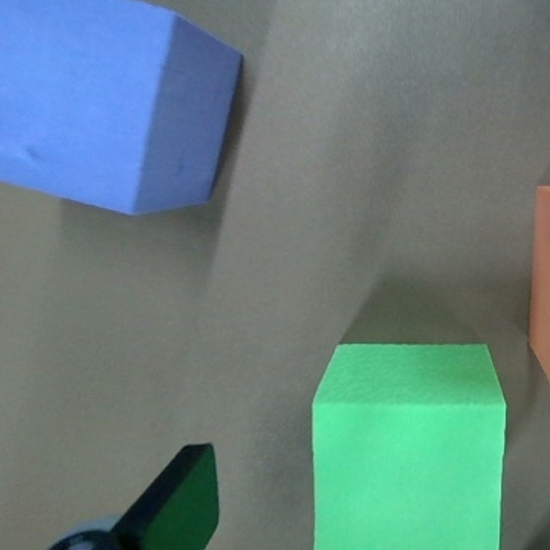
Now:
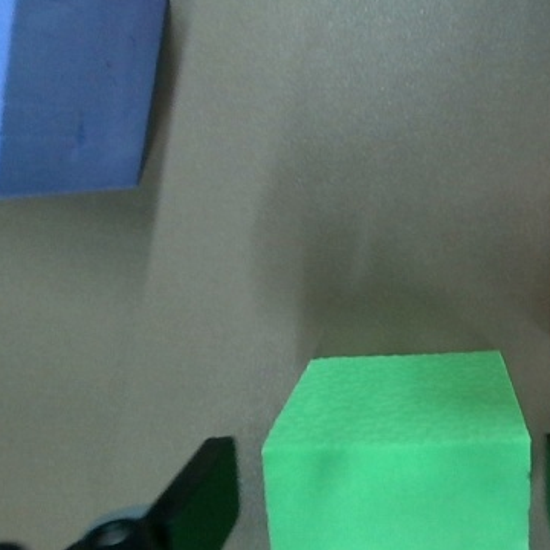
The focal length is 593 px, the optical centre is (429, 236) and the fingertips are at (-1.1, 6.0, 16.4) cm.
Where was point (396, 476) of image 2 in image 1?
[407, 428]
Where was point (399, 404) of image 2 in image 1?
[410, 378]
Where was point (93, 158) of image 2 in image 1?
[186, 182]
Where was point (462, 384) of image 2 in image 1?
[457, 367]
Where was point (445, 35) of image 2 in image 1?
[456, 98]
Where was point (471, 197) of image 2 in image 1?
[470, 224]
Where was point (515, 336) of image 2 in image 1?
[499, 334]
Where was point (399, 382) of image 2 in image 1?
[409, 364]
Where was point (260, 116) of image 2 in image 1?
[308, 152]
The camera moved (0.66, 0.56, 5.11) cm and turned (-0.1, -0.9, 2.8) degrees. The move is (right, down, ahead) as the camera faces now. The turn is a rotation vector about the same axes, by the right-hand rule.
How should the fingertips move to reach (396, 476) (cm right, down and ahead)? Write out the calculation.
Same point in image 1: (407, 428)
Lens distortion: small
With the camera's turn undone = (407, 428) rotated by (0.1, 0.9, -2.8) degrees = (426, 427)
Disparity in y = 427 − 476 = -49 px
Pixels from centre = 427 − 236 = 191 px
Depth = (focal length × move down − pixels from centre × move ahead) ÷ disparity = (593 × 0.56 − 191 × 5.11) ÷ (-49) = (332.08 − 976.01) ÷ (-49) = -643.93 ÷ (-49) = 13.1 cm
Right of the camera = (x − centre x) × depth ÷ focal length = (396 − 429) × 13.1 ÷ 593 = -0.7 cm
Down from the camera = (y − centre y) × depth ÷ focal length = (476 − 236) × 13.1 ÷ 593 = 5.3 cm
From the fingertips = (right, down, depth) − fingertips = (-0.7, 5.3, 13.1) − (-1.1, 6.0, 16.4) = (0.4, -0.7, -3.3) cm
Between the fingers? maybe
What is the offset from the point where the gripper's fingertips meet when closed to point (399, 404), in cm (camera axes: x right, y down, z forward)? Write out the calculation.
Same point in image 1: (410, 378)
Lens distortion: small
With the camera's turn undone = (410, 378) rotated by (0.1, 0.9, -2.8) degrees = (426, 377)
Disparity in x = 426 − 399 = 27 px
Pixels from centre = 426 − 429 = -3 px
Depth = (focal length × move right − pixels from centre × move ahead) ÷ disparity = (593 × 0.66 − (-3) × 5.11) ÷ 27 = (391.38 − (-15.33)) ÷ 27 = 406.71 ÷ 27 = 15.1 cm
Right of the camera = (x − centre x) × depth ÷ focal length = (399 − 429) × 15.1 ÷ 593 = -0.8 cm
Down from the camera = (y − centre y) × depth ÷ focal length = (404 − 236) × 15.1 ÷ 593 = 4.3 cm
From the fingertips = (right, down, depth) − fingertips = (-0.8, 4.3, 15.1) − (-1.1, 6.0, 16.4) = (0.3, -1.7, -1.3) cm
Between the fingers? no
